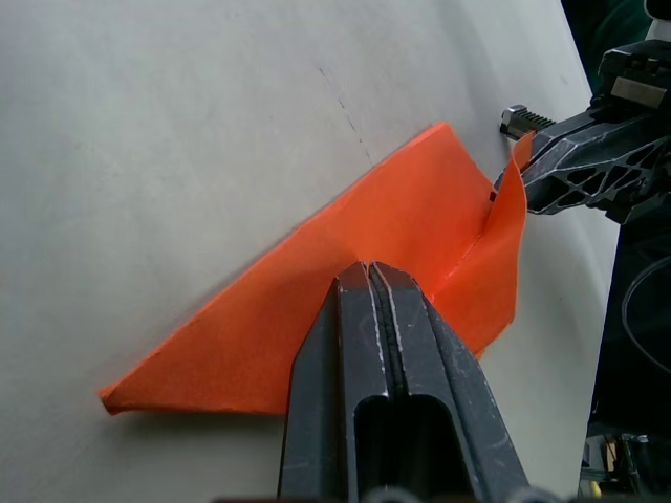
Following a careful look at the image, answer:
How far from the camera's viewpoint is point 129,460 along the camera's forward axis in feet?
0.23

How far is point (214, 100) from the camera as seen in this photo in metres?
0.10

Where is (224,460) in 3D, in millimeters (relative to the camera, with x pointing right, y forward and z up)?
(-20, 76, -39)

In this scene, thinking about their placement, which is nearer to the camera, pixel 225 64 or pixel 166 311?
pixel 166 311

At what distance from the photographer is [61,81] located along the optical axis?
0.240 ft

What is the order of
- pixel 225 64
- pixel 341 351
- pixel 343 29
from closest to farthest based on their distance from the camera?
pixel 341 351
pixel 225 64
pixel 343 29

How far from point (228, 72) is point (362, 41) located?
6.3 centimetres

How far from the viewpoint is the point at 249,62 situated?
10.5cm

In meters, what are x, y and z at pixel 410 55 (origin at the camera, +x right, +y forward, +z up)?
(0.030, 0.165, 0.078)

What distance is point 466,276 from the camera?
126mm

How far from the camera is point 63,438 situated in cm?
6.4

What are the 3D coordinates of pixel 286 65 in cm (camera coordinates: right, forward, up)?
(-1.4, 11.4, 5.1)

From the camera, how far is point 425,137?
134 mm

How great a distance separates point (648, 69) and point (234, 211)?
15.4 centimetres

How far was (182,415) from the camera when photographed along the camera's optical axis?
0.07 metres

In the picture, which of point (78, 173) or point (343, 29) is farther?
point (343, 29)

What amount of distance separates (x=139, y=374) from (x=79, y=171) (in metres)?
0.04

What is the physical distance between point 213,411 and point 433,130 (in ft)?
0.35

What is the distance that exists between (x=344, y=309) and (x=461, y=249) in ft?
0.24

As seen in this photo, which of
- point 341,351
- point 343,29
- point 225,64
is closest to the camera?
point 341,351

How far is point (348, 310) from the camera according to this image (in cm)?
7.1

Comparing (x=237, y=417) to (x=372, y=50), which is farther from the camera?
(x=372, y=50)
